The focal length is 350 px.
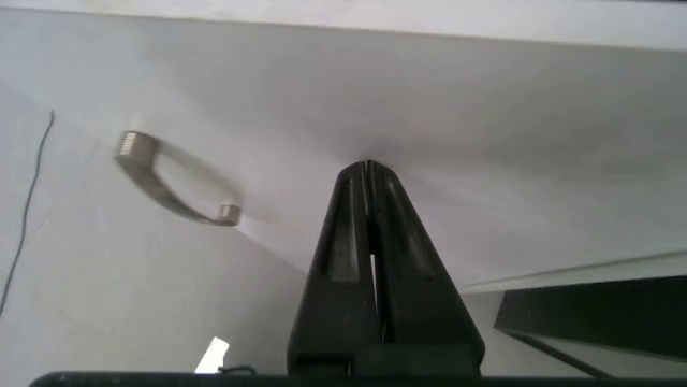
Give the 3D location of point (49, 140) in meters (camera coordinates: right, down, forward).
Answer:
(-0.910, -0.167, 1.087)

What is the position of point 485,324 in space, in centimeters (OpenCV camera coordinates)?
(38.0, 34.1, 90.8)

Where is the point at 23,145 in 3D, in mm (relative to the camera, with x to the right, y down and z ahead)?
(-996, -151, 1089)

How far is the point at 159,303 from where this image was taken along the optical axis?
0.95m

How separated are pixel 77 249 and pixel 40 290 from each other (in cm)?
15.0

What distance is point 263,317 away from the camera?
92.2 centimetres

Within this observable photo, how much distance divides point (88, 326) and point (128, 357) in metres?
0.15

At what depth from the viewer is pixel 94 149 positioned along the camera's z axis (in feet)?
3.50

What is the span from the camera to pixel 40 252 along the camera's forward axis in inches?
40.26

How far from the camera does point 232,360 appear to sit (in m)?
0.90

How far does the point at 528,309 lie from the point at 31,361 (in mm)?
1287

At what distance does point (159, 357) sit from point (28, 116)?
871 mm

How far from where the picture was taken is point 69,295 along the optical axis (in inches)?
38.83

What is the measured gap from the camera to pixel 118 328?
949mm

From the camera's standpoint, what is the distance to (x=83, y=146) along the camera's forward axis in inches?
42.26

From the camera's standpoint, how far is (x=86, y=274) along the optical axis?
0.99m

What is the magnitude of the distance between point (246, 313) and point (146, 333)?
280 mm

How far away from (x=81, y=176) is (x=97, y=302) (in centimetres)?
38.2
